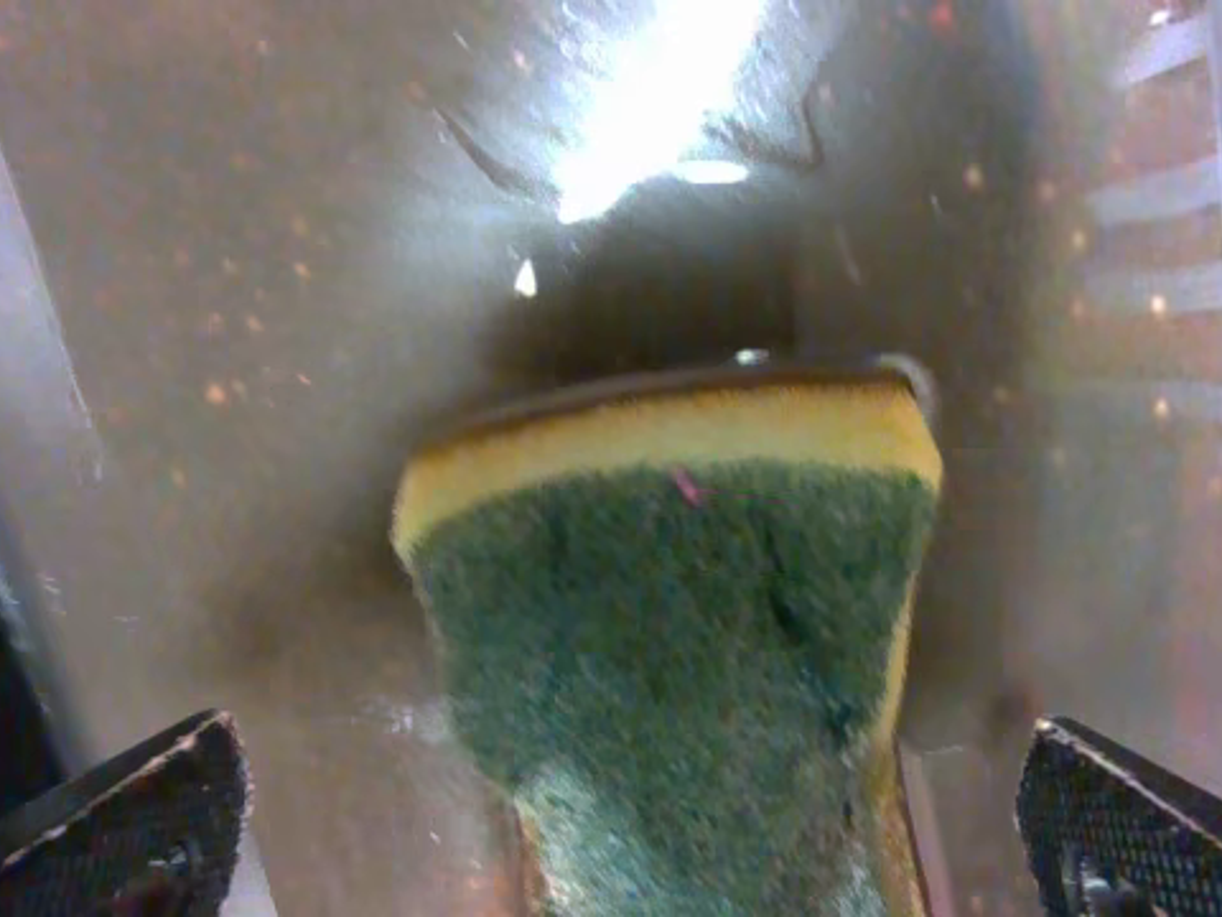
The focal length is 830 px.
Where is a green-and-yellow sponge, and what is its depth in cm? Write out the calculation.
Pixel: (675, 615)
Endpoints: (434, 636), (910, 636)
Size in pixels = 910 - 434 = 476 px
Actual size ≈ 4.9 cm
Distance = focal length · actual size / size in pixels = 830 · 4.9 / 476 = 8.5 cm
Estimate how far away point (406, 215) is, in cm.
9.4
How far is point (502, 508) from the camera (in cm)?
8.3
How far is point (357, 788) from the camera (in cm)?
11.0
